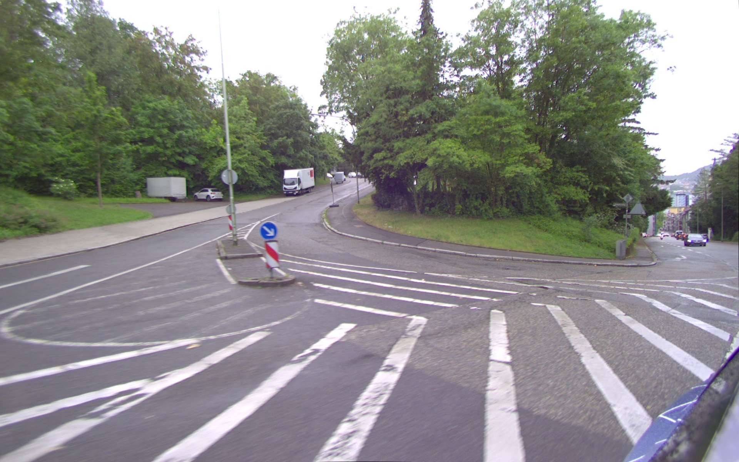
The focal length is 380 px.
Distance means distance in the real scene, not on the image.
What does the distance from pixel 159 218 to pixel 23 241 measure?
1175cm

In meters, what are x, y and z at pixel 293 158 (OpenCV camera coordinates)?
(-10.19, -9.45, 55.18)

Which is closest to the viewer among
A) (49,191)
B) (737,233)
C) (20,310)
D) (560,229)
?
(20,310)

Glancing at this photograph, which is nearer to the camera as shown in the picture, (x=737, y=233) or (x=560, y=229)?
(x=560, y=229)

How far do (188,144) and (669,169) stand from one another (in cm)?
7519

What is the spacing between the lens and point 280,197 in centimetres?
4904

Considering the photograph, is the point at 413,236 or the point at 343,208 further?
the point at 343,208

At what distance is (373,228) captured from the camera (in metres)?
21.8

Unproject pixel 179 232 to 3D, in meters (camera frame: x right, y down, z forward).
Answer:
(-9.98, 0.29, 20.63)

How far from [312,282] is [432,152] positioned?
1638 cm

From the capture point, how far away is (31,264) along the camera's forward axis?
35.5 feet

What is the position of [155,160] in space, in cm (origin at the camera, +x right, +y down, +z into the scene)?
(-2711, -821, 4953)

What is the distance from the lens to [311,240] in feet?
59.8

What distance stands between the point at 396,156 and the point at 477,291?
15.0 m

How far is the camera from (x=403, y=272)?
1099 cm

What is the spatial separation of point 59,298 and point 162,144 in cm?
4411

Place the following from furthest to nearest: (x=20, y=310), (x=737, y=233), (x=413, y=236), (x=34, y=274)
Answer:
(x=737, y=233) > (x=413, y=236) > (x=34, y=274) > (x=20, y=310)

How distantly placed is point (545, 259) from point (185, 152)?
43.9 m

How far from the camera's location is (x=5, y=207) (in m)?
18.3

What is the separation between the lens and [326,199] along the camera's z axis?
1644 inches

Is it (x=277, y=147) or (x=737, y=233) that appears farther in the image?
(x=737, y=233)

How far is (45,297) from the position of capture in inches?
278

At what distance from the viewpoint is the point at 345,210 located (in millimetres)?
29888
